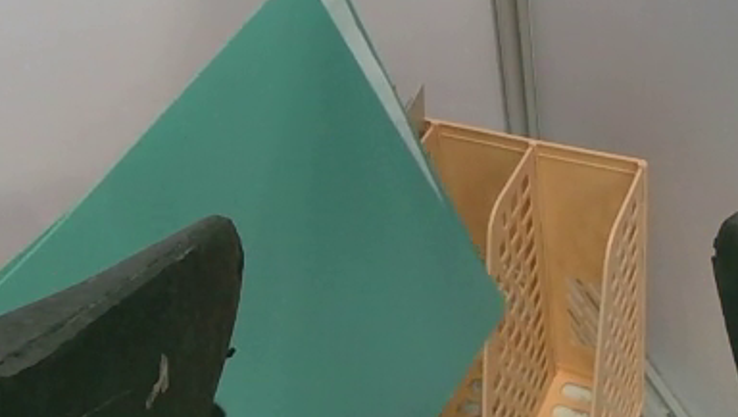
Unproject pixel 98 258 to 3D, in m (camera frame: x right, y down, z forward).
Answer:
(-0.101, 0.018, 0.334)

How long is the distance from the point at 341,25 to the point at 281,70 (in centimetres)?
4.1

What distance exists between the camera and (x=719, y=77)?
20.14 inches

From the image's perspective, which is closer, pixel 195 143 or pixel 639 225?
pixel 195 143

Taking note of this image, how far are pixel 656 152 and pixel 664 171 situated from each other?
0.64 inches

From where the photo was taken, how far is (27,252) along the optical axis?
1.043 ft

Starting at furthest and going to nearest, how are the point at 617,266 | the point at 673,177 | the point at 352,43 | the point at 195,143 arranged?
the point at 673,177 > the point at 617,266 > the point at 352,43 > the point at 195,143

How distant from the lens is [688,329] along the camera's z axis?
0.676m

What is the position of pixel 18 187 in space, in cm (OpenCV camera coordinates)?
(-31.7, -2.2, 80.8)

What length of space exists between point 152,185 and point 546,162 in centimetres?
31.8

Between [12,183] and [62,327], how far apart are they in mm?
761

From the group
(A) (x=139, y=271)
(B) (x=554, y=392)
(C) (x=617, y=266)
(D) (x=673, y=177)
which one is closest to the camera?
(A) (x=139, y=271)

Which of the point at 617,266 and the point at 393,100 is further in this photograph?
the point at 617,266

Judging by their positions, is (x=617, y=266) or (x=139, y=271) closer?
(x=139, y=271)

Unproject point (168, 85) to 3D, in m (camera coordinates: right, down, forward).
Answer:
(-0.180, -0.114, 0.782)

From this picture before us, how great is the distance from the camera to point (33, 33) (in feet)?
2.367

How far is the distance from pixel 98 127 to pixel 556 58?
426 millimetres

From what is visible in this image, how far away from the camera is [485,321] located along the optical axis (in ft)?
1.807

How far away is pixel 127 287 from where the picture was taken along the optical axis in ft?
0.364

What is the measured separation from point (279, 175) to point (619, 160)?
0.871ft

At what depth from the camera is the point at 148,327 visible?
0.378 feet

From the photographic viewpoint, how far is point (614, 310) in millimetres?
548

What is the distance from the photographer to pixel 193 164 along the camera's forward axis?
35.6 cm
